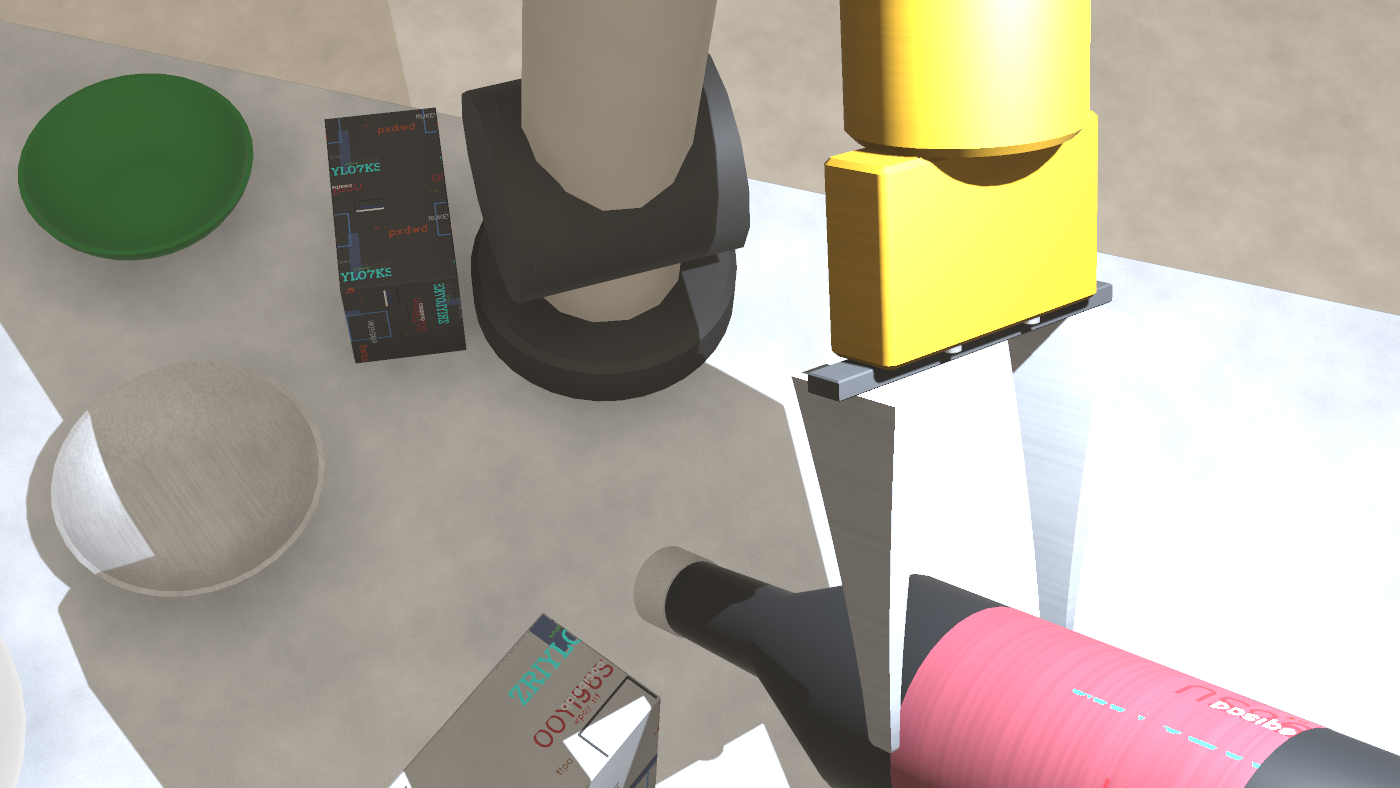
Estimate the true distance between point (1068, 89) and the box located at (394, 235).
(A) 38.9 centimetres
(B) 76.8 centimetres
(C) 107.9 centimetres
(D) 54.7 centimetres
(D) 54.7 centimetres
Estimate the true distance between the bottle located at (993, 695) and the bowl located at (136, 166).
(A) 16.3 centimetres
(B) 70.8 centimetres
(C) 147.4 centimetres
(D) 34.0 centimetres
(B) 70.8 centimetres
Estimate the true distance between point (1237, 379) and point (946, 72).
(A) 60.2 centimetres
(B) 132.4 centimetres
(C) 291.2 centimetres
(A) 60.2 centimetres
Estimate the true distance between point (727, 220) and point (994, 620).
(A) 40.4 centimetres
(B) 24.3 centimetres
(A) 40.4 centimetres
